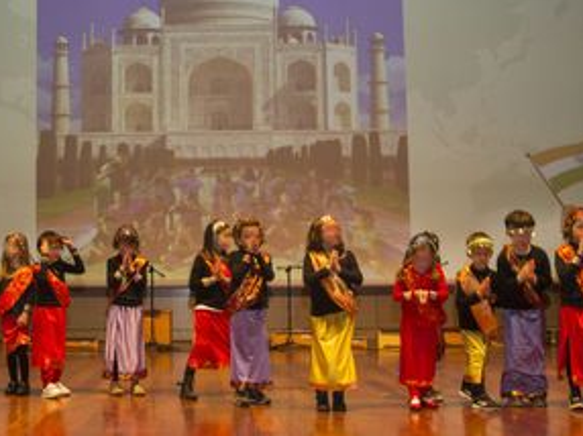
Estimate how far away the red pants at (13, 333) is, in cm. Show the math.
Endpoints: (7, 313), (7, 353)
True size ≈ 28.3 cm
Size in pixels = 353 - 313 = 40 px
Focal length ≈ 1020 px
Depth = focal length × true size / size in pixels = 1020 × 28.3 / 40 = 721.6 cm
